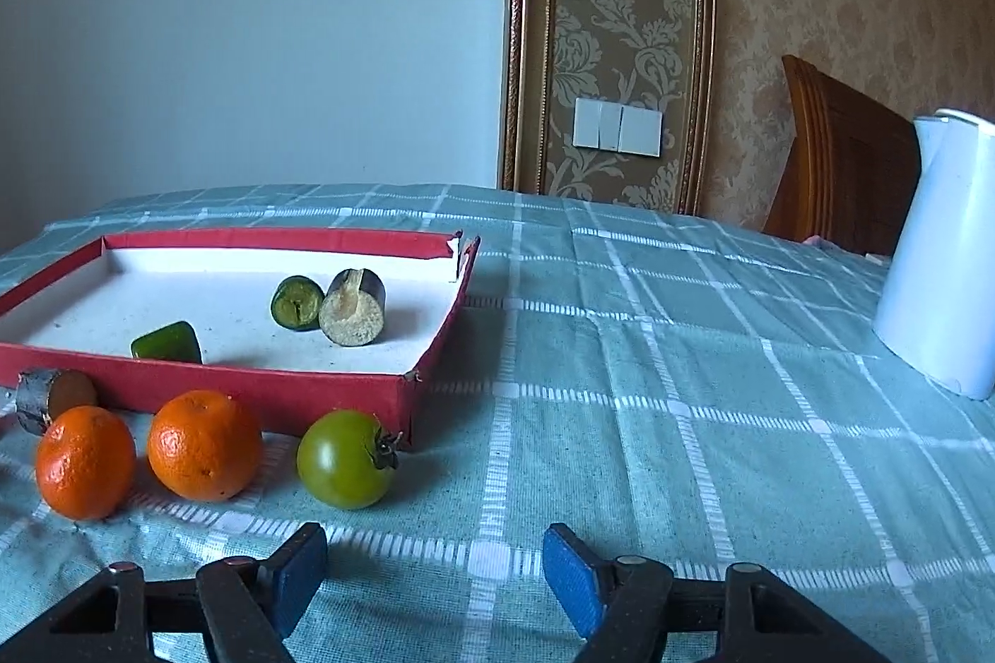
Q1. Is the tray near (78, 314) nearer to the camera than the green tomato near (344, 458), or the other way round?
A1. The green tomato

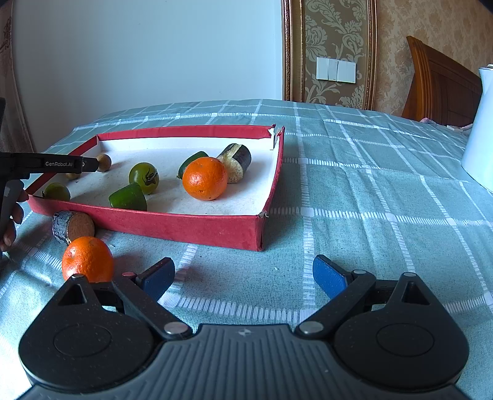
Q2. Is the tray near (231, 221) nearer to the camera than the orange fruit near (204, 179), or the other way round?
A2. The tray

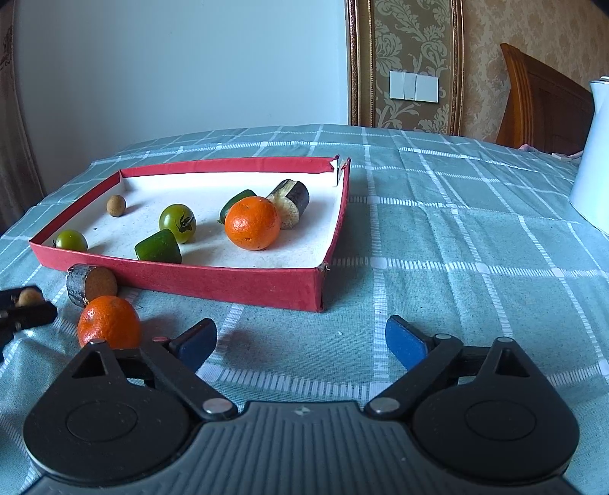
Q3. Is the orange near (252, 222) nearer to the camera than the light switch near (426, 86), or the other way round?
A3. The orange

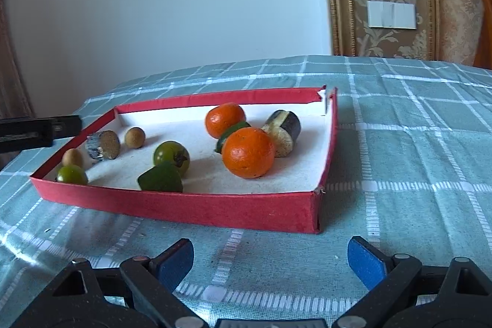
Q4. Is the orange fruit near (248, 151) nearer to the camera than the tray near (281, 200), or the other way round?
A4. The tray

